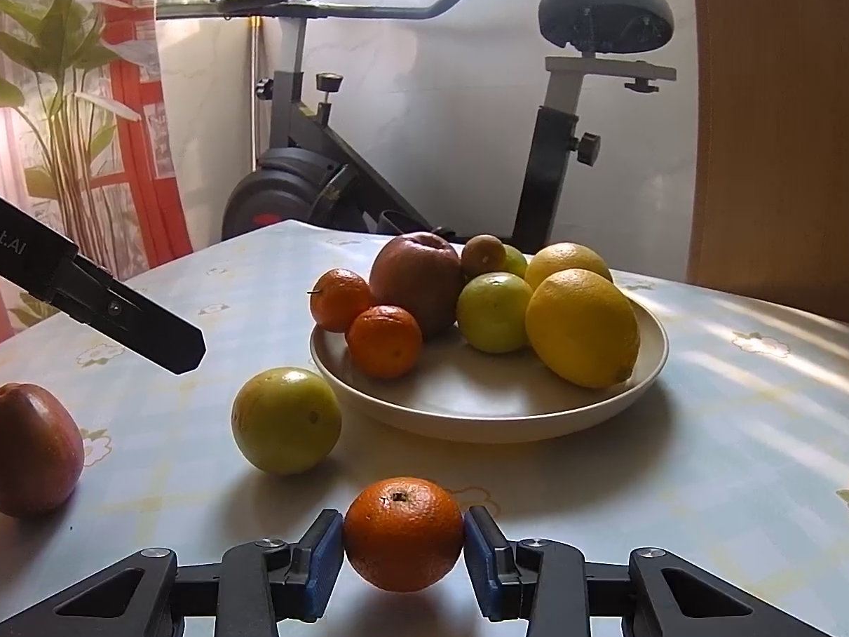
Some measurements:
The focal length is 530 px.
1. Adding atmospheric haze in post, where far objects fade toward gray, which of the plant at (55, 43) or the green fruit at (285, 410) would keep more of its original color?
The green fruit.
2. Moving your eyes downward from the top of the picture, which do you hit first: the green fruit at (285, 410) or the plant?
The plant.
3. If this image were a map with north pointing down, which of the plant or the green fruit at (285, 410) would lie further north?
The green fruit.
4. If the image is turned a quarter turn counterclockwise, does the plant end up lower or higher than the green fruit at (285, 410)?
Lower.
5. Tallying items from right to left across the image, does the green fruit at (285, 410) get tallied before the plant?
Yes.
